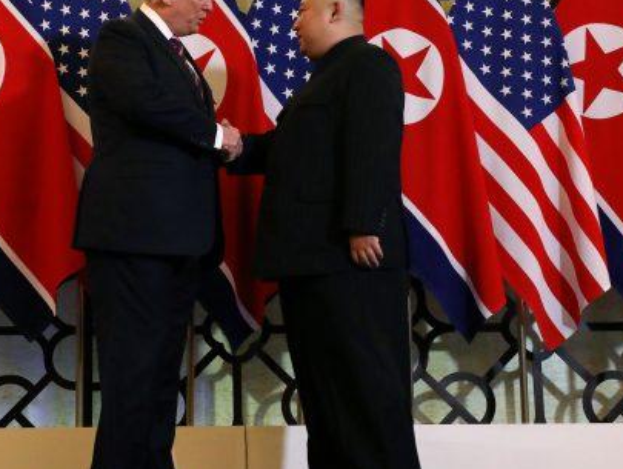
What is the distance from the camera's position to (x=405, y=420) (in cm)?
304

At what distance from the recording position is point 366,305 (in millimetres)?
3068

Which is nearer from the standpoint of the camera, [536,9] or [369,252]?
[369,252]

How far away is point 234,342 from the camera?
12.6 ft

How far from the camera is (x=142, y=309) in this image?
10.1ft

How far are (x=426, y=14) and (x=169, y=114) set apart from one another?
4.01ft

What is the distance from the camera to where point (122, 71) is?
308 centimetres

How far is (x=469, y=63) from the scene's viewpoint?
397cm

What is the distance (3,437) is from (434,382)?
143cm

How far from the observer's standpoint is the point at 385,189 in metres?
3.05

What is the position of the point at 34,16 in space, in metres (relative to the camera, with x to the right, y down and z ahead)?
(-0.88, -0.70, 3.86)

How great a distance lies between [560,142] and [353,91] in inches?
42.3

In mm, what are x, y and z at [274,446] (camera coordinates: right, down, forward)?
(-112, 640, 3717)

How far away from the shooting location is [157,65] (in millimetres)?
3152

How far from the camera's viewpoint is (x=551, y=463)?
3.79 metres

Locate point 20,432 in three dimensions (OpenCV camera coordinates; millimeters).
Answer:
(-877, 599, 3691)

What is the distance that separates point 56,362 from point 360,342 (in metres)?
1.42

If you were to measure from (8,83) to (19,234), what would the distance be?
475 millimetres

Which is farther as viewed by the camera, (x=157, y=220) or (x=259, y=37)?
(x=259, y=37)

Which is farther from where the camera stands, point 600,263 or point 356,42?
point 600,263

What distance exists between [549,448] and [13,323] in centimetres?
174
